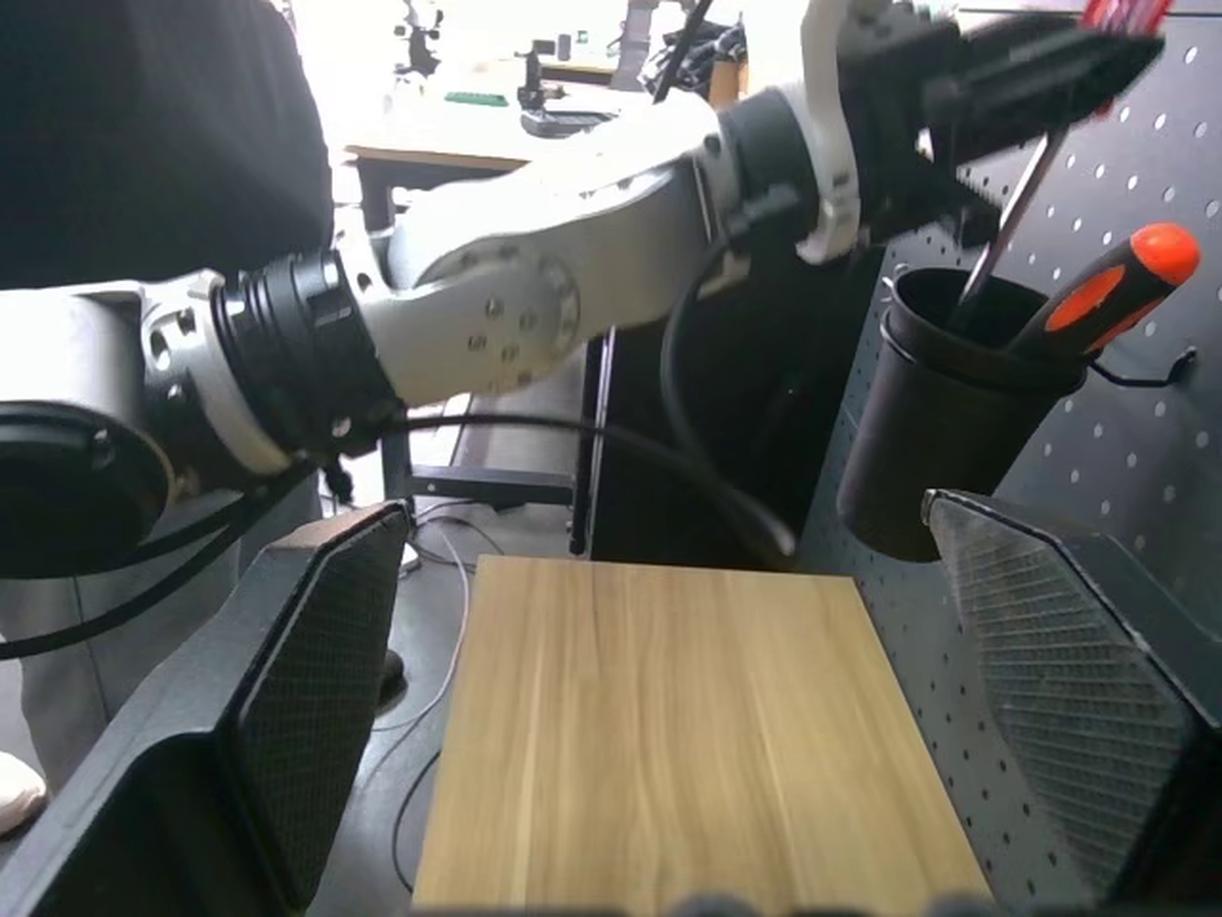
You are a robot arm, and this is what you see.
<question>What's the camera's distance to the screwdriver seen at (1138, 272)?
1) 12 cm
2) 22 cm</question>
<answer>2</answer>
<question>Would the screwdriver seen at (1138, 272) make it through a 1 cm-wide passage?
1) No
2) Yes</question>
<answer>1</answer>
